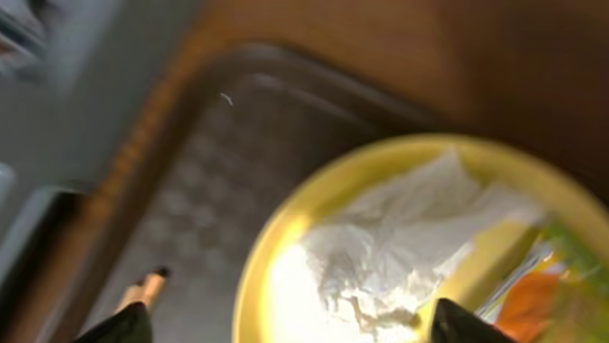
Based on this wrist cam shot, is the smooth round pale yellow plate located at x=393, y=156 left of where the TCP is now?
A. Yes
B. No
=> B
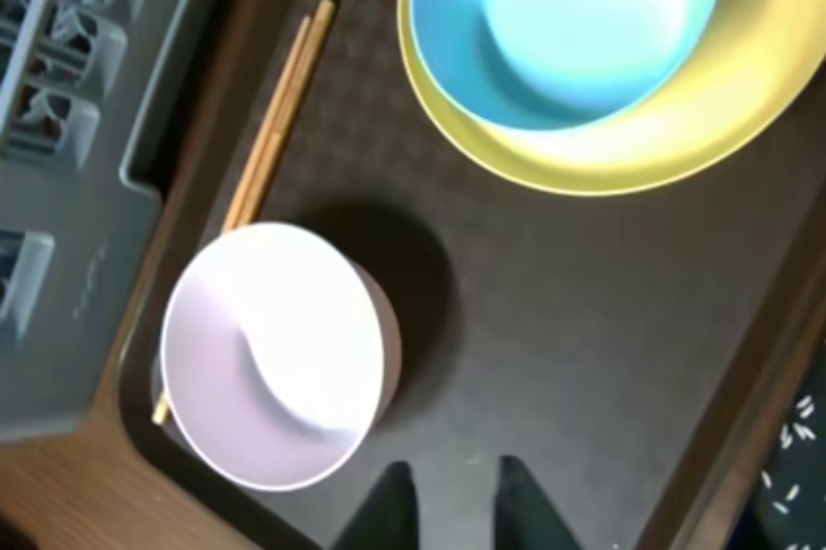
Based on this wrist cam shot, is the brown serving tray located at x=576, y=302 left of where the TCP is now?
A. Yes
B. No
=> B
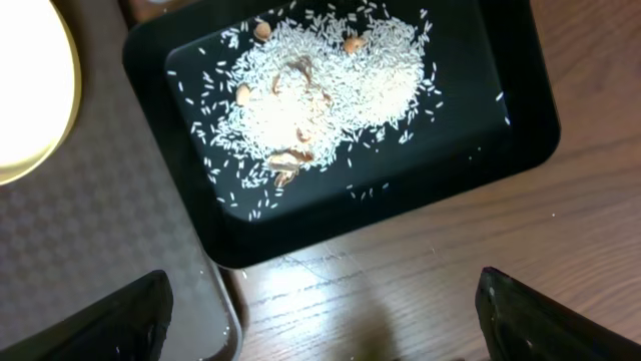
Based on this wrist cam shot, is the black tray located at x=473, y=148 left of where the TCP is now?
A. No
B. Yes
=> A
